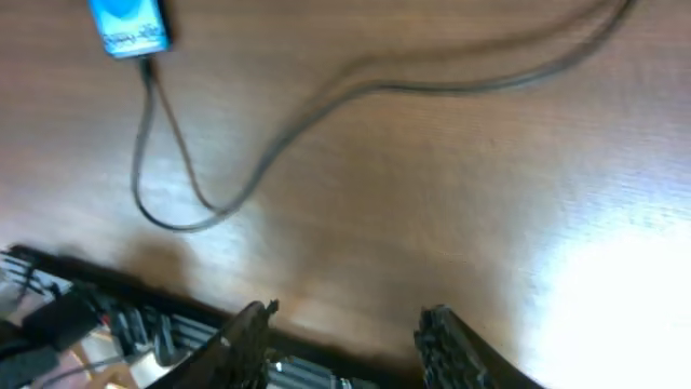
the phone forward separation from the jaw tips along the tool axis: 10 inches.
TCP line-up move for the phone: Left 7 inches, up 3 inches.
